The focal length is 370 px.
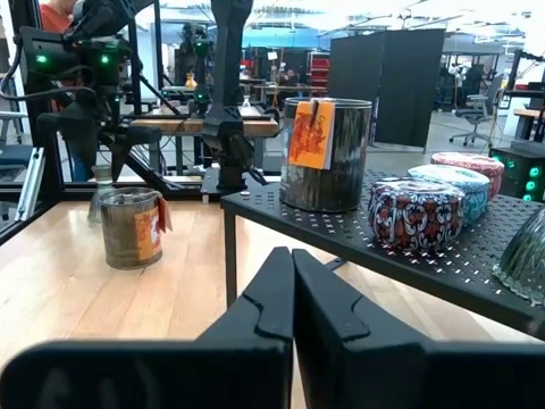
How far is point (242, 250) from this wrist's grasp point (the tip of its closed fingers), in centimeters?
44.1

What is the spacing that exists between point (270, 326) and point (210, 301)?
379 millimetres

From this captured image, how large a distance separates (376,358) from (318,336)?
25 mm

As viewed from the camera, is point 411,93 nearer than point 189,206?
No

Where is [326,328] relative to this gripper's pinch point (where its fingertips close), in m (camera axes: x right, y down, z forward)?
(0.003, 0.004, -0.040)

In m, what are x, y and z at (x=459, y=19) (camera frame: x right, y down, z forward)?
(1.921, -1.900, 3.830)

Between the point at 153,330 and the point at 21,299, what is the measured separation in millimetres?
175

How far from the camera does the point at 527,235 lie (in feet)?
0.765

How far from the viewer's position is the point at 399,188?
0.278 metres

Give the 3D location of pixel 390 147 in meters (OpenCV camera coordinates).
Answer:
(1.137, -0.557, 3.613)

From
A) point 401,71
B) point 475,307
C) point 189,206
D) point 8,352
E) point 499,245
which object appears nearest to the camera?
point 475,307

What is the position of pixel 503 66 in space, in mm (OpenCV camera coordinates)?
(2342, -1400, 3787)

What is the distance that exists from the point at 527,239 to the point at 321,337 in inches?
8.61

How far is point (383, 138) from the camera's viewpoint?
3608mm

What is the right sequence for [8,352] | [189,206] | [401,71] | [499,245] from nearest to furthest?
[499,245] → [8,352] → [189,206] → [401,71]

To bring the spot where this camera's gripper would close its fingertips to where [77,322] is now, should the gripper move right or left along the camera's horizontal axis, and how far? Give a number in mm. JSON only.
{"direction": "left", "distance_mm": 213}

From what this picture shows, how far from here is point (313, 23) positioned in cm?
371.3

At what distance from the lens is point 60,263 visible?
49.6 cm

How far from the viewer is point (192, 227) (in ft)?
2.039

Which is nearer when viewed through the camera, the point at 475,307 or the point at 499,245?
the point at 475,307

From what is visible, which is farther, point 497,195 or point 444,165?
point 497,195

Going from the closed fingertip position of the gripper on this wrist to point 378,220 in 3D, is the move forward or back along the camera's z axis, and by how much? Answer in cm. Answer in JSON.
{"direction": "forward", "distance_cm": 17.1}

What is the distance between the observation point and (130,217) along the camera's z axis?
1.555ft

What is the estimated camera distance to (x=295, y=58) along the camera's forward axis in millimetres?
3675

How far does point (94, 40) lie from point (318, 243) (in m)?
0.462

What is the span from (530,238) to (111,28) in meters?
0.567

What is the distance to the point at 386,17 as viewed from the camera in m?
3.722
